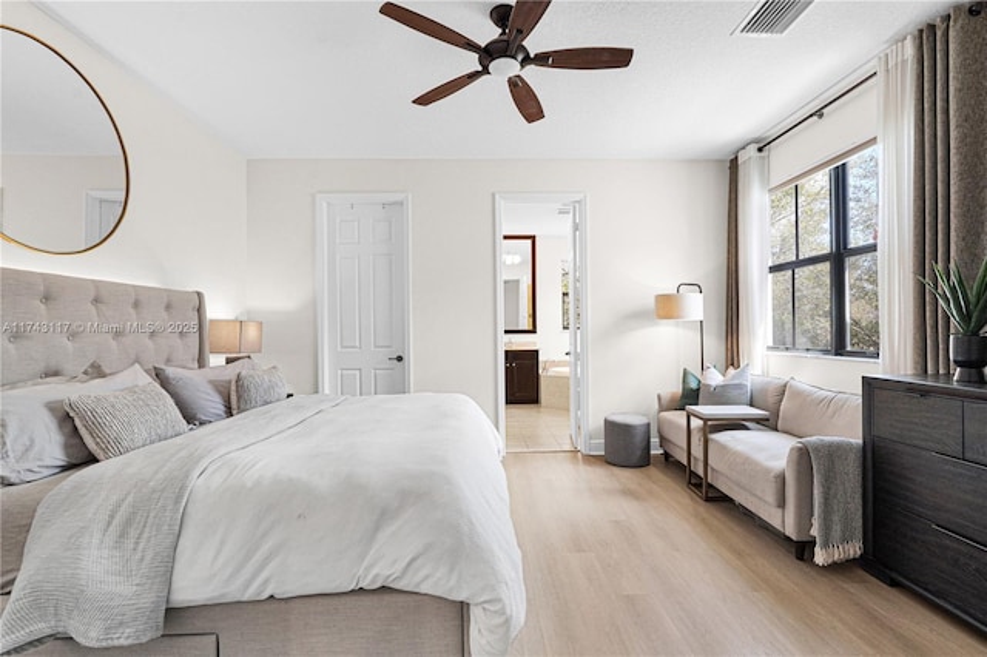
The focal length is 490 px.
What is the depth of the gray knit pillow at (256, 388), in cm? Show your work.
Endpoints: (229, 402), (287, 384)
Actual size ≈ 32.8 cm
Size in the image = √((287 − 229)² + (402 − 384)²) = 61 px
Distance from the camera = focal length × actual size ÷ size in the image = 490 × 32.8 ÷ 61 = 263.5 cm
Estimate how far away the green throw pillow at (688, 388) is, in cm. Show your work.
Endpoints: (688, 369), (684, 409)
Actual size ≈ 33.7 cm
Size in the image = √((688 − 684)² + (409 − 369)²) = 40 px
Distance from the camera = focal length × actual size ÷ size in the image = 490 × 33.7 ÷ 40 = 412.8 cm
